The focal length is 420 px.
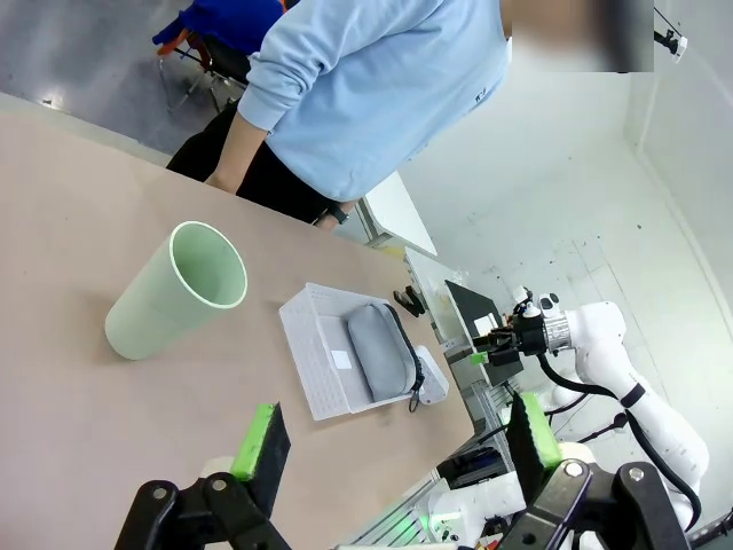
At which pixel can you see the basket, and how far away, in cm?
[315, 367], 61.5 cm

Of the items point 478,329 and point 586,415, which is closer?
point 478,329

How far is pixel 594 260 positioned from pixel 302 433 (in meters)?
3.085

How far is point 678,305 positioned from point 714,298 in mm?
321

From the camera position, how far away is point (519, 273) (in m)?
3.274

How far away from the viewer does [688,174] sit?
2341mm

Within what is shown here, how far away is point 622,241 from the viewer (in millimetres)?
2870

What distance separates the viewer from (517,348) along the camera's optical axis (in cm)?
82.8

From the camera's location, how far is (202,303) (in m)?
0.322

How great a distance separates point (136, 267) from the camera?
460mm

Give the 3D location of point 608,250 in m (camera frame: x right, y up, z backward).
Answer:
(1.924, 0.246, -2.919)

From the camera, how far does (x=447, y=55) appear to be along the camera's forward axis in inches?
26.04

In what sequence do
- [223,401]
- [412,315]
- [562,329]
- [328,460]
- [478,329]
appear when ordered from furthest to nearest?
[478,329] > [412,315] > [562,329] > [328,460] > [223,401]

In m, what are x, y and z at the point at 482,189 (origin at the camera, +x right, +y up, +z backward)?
(0.917, 0.727, -3.156)

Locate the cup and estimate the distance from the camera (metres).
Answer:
(178, 293), 0.317 metres

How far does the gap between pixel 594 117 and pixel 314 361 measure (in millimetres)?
3113

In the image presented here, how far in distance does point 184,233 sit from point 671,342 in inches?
130.01

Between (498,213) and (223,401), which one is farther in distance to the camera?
(498,213)

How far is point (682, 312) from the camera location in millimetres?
2494
